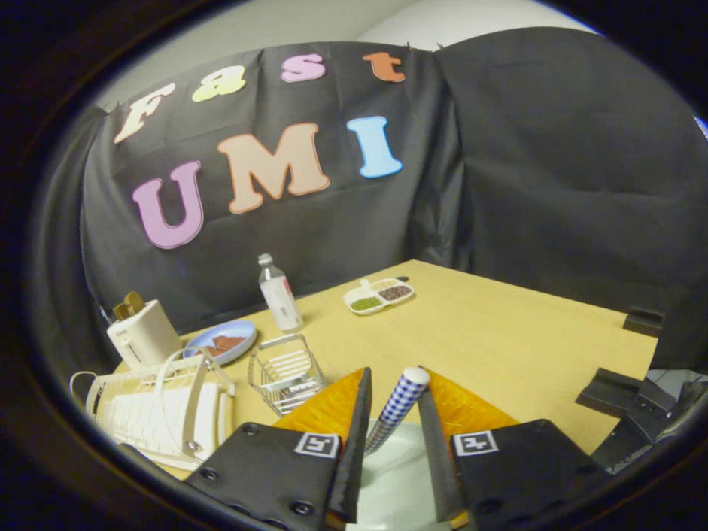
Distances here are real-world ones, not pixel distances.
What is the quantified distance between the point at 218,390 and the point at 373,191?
0.859 meters

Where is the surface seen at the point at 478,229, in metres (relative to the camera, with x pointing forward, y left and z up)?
(0.974, -0.539, 0.191)

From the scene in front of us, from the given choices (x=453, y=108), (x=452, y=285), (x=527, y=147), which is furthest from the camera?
(x=453, y=108)

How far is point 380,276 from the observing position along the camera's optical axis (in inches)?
33.37

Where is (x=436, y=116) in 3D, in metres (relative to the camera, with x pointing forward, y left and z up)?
(0.846, -0.318, 0.760)

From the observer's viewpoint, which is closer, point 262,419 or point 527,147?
point 262,419

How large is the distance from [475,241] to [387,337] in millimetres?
814

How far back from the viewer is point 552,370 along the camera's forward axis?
189mm

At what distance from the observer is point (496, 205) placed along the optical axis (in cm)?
85.8

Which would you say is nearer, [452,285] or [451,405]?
[451,405]

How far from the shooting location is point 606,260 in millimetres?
481

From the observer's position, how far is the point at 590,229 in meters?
0.523

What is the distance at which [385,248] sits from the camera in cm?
91.3

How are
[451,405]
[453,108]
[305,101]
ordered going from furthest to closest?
[453,108], [305,101], [451,405]

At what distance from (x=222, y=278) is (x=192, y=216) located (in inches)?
11.14

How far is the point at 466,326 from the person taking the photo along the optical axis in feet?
1.196

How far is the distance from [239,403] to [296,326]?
0.823ft

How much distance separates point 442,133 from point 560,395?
44.25 inches

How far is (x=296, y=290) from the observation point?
0.902 metres

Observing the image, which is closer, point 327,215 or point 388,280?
point 388,280

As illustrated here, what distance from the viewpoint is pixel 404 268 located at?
0.873 metres

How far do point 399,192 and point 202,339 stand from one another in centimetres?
87.0

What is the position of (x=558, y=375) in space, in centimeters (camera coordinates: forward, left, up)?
(17.7, -22.3, -14.4)
